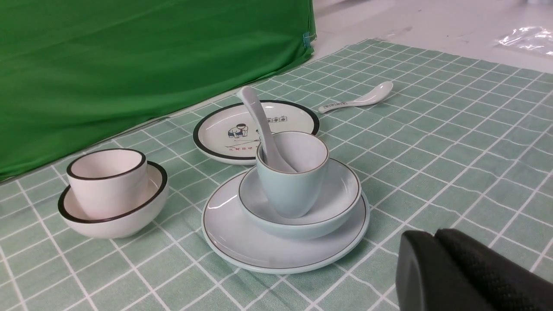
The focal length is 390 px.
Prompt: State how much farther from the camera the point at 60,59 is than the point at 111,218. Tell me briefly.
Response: The point at 60,59 is 17.9 cm farther back.

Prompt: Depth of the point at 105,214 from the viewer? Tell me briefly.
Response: It's about 39.5 cm away.

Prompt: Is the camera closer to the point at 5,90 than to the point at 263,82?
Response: yes

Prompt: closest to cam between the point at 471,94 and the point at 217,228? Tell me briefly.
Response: The point at 217,228 is closer to the camera.

